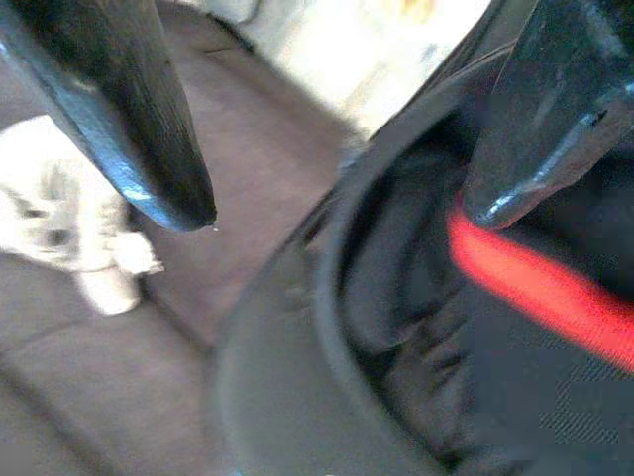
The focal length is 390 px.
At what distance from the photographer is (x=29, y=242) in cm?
69.6

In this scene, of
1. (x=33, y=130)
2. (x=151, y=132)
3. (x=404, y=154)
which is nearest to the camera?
(x=151, y=132)

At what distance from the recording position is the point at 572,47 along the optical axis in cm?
6.0

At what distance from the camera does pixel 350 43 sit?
843 millimetres

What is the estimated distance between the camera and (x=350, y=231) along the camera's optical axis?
0.180 m

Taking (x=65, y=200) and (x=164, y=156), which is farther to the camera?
(x=65, y=200)

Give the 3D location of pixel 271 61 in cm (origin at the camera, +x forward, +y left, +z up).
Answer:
(90.3, 10.4, 40.9)

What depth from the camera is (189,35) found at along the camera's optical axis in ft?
2.607

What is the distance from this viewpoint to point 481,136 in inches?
3.59

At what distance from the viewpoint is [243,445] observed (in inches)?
12.40

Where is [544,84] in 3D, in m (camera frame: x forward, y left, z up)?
(0.067, -0.038, 0.026)

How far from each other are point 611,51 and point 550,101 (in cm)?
1.1

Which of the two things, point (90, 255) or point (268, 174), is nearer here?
point (268, 174)

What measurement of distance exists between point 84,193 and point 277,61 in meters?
0.508

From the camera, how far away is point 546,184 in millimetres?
74

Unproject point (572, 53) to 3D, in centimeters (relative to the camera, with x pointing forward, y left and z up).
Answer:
(6.0, -3.8, 2.9)

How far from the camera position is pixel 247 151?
0.620 meters

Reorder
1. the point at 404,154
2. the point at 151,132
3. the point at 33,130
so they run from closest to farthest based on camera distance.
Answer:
the point at 151,132 < the point at 404,154 < the point at 33,130

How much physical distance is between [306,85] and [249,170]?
40.4 centimetres

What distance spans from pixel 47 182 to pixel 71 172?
0.042m

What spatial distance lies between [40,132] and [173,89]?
0.680 meters

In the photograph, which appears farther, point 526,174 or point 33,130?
point 33,130

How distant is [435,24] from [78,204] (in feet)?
2.338
